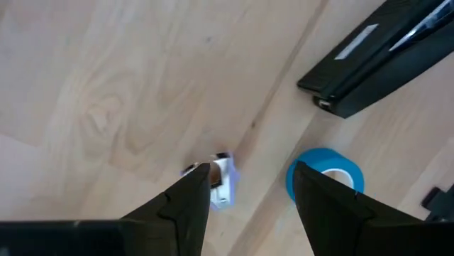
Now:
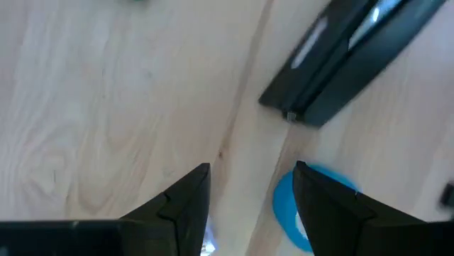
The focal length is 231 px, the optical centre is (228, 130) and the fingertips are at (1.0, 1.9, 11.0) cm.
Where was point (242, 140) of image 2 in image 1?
[274, 115]
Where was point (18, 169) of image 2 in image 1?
[78, 103]
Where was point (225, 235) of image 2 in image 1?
[242, 193]
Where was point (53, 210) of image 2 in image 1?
[102, 143]
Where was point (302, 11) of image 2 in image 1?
[358, 6]
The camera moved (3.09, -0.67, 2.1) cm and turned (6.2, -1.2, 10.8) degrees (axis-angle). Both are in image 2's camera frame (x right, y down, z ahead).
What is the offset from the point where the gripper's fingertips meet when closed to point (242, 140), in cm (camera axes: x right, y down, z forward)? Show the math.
In image 1: (274, 115)
Lens distortion: small
Without the rotation = (274, 115) rotated by (-6.2, 1.2, -10.8) degrees = (278, 131)
Parallax in x = 278 − 242 = 36 px
Pixels from centre = 278 − 228 = 50 px
Depth = (focal length × move right − pixels from centre × move ahead) / parallax = (231 × 3.09 − 50 × 2.1) / 36 = (713.79 − 105) / 36 = 608.79 / 36 = 16.9 cm
Right of the camera = (x − centre x) × depth / focal length = (242 − 228) × 16.9 / 231 = 1.0 cm
Down from the camera = (y − centre y) × depth / focal length = (140 − 130) × 16.9 / 231 = 0.7 cm
Offset = (right, down, depth) − fingertips = (1.0, 0.7, 16.9) − (1.0, 1.9, 11.0) = (0.0, -1.2, 5.9) cm
Would closing now pinch that exact spot? no
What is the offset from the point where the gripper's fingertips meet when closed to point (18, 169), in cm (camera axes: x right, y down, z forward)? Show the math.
In image 1: (78, 103)
Lens distortion: small
Without the rotation = (78, 103) rotated by (-6.2, 1.2, -10.8) degrees = (85, 156)
Parallax in x = 85 − 18 = 67 px
Pixels from centre = 85 − 228 = -143 px
Depth = (focal length × move right − pixels from centre × move ahead) / parallax = (231 × 3.09 − (-143) × 2.1) / 67 = (713.79 − (-300.3)) / 67 = 1014.09 / 67 = 15.1 cm
Right of the camera ≈ -14.0 cm
Down from the camera ≈ 2.6 cm
Offset = (right, down, depth) − fingertips = (-14.0, 2.6, 15.1) − (1.0, 1.9, 11.0) = (-15.0, 0.7, 4.1) cm
Would closing now pinch that exact spot? no
